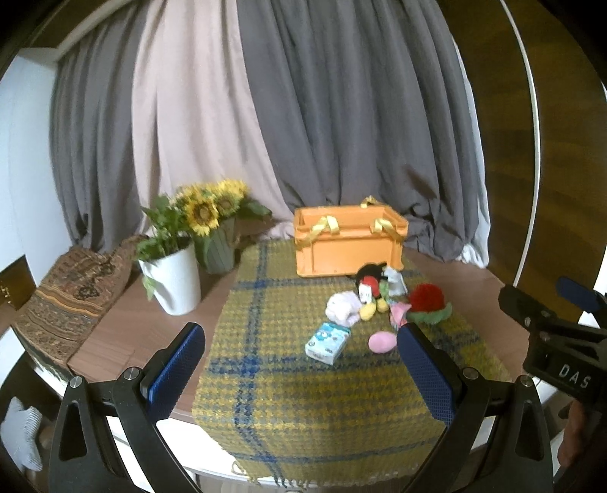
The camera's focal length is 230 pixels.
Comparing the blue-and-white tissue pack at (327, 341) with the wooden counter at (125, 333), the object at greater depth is the wooden counter.
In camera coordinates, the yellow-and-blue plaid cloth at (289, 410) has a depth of two hundred seventy-six millimetres.
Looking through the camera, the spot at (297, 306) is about four hundred ninety-eight millimetres away.
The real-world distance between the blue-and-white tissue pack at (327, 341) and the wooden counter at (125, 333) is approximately four hundred seventy millimetres.
